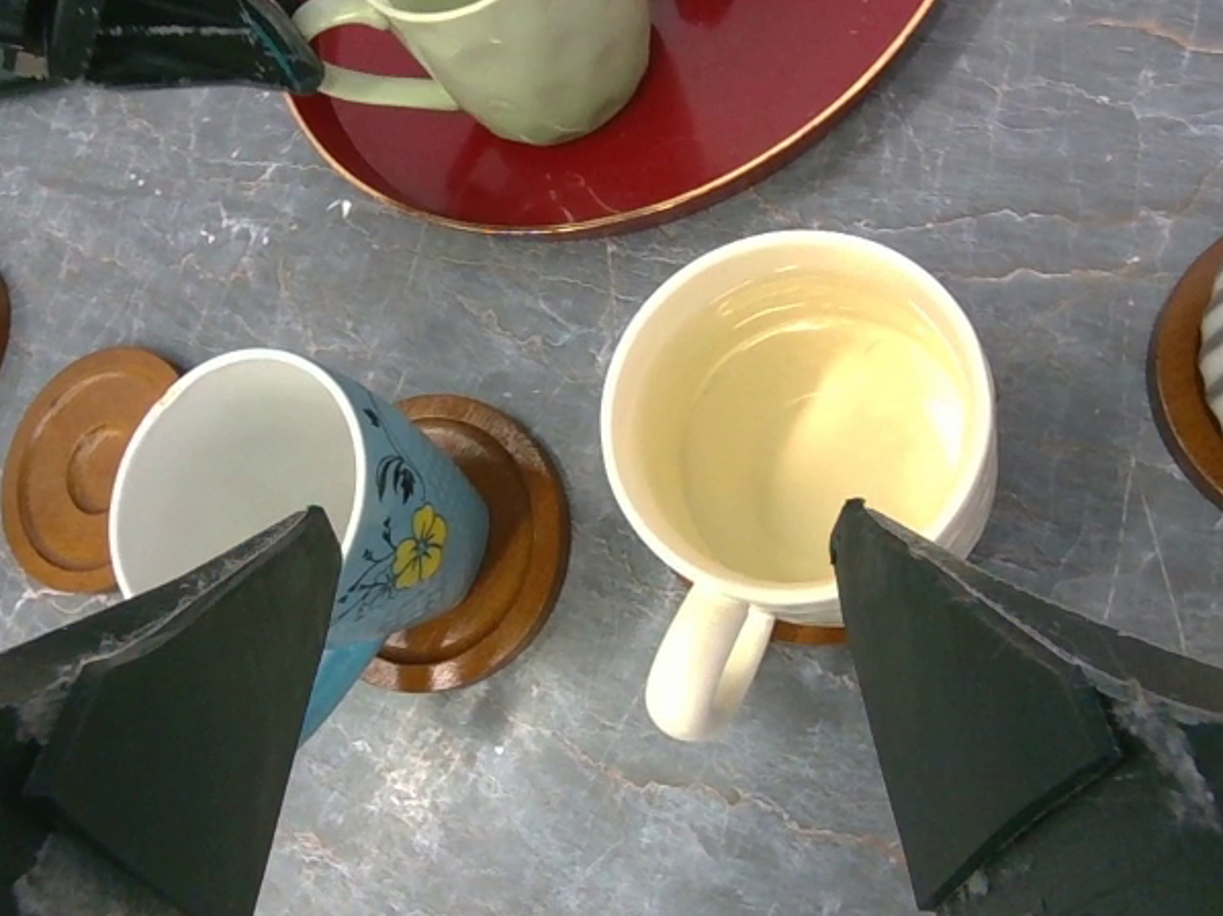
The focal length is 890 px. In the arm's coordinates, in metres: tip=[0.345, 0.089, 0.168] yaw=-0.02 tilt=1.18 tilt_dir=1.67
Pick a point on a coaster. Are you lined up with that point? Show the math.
Coaster: at (88, 409)
Going straight down, the gripper lands at: (666, 571)
Offset right in the picture ≈ -0.282 m
Offset up in the picture ≈ 0.092 m
Picture right, in the arm's axes = (cos(yaw), sin(yaw)) = (cos(-0.02), sin(-0.02)) = (1.000, -0.020)
Picture up, in the arm's axes = (-sin(yaw), cos(yaw)) = (0.020, 1.000)
Move = offset right · picture right + offset up · picture up = -0.282 · (1.000, -0.020) + 0.092 · (0.020, 1.000) = (-0.280, 0.098) m
New position = tip + move = (0.345, 0.089) + (-0.280, 0.098) = (0.065, 0.187) m
Distance to move = √((-0.280)² + 0.098²) = 0.297 m
Lined up (within 0.02 m)? 0.297 ≥ 0.02, so no
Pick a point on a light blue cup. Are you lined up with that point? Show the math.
Light blue cup: at (268, 436)
Going straight down, the gripper lands at: (666, 571)
Offset right in the picture ≈ -0.125 m
Offset up in the picture ≈ 0.047 m
Picture right, in the arm's axes = (cos(yaw), sin(yaw)) = (cos(-0.02), sin(-0.02)) = (1.000, -0.020)
Picture up, in the arm's axes = (-sin(yaw), cos(yaw)) = (0.020, 1.000)
Move = offset right · picture right + offset up · picture up = -0.125 · (1.000, -0.020) + 0.047 · (0.020, 1.000) = (-0.124, 0.050) m
New position = tip + move = (0.345, 0.089) + (-0.124, 0.050) = (0.221, 0.139) m
Distance to move = √((-0.124)² + 0.050²) = 0.134 m
Lined up (within 0.02 m)? 0.134 ≥ 0.02, so no
